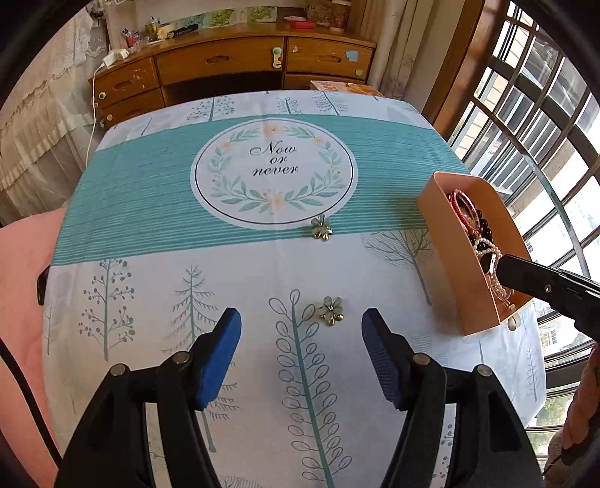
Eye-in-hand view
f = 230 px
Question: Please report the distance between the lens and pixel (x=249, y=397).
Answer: 149 mm.

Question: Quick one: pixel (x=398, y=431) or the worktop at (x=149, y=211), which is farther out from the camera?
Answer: The worktop at (x=149, y=211).

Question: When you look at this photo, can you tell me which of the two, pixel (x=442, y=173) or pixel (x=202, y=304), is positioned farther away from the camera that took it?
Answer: Pixel (x=442, y=173).

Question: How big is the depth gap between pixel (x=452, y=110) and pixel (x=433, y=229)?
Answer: 332 mm.

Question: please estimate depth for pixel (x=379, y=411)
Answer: 149 mm.

